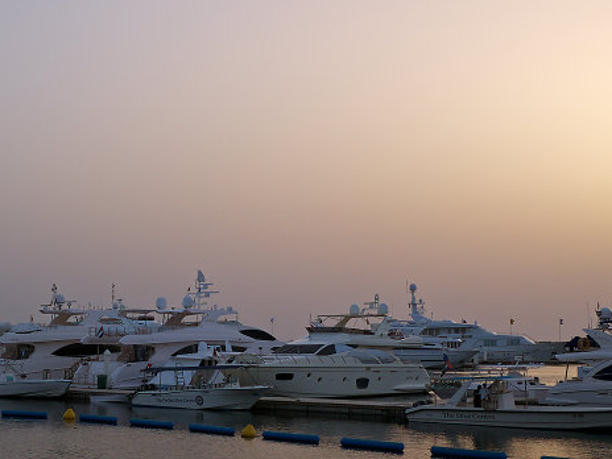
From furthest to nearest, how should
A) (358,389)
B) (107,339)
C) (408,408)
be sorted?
(107,339) > (358,389) > (408,408)

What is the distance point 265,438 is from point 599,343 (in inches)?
1679

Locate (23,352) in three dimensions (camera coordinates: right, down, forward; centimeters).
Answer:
(-1866, 823, 6336)

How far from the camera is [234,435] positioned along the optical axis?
132 ft

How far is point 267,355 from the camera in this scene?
5305 cm

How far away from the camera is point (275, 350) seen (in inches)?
2216

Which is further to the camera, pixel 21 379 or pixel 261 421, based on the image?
pixel 21 379

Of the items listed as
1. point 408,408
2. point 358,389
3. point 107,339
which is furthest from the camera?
point 107,339

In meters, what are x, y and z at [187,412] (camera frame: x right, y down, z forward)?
(-5.83, 8.98, 48.11)

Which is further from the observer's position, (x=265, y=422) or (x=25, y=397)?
(x=25, y=397)

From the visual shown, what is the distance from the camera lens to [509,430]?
4073cm

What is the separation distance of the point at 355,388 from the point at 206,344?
9.45 m

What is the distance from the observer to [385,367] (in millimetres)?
51889

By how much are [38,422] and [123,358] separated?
13.6 metres

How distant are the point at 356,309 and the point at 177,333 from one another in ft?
74.9

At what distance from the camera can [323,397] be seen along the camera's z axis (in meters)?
50.7

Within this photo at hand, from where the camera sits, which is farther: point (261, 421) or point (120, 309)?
point (120, 309)

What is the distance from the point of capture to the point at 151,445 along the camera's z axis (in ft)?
122

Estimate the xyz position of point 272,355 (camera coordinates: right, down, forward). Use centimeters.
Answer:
(-188, 678, 5305)

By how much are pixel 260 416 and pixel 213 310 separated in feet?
65.6

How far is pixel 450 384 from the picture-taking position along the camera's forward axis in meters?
61.9

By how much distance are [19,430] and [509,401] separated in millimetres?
20510

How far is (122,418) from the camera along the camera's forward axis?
45829mm
